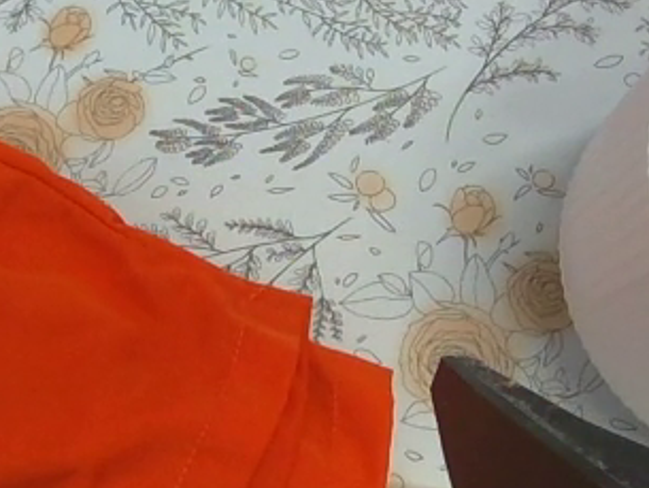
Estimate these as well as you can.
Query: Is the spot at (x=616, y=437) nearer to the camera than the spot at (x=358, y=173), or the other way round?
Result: spot at (x=616, y=437)
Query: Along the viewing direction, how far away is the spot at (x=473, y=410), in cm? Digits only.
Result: 13.3
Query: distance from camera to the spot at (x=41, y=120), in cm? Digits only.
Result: 31.4
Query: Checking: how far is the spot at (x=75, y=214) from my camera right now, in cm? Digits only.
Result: 27.3
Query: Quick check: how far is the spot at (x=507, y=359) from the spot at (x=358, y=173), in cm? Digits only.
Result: 8.5
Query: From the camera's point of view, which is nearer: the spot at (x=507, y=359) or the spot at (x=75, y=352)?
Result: spot at (x=75, y=352)
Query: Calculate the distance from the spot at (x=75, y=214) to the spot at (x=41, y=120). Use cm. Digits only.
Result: 6.2
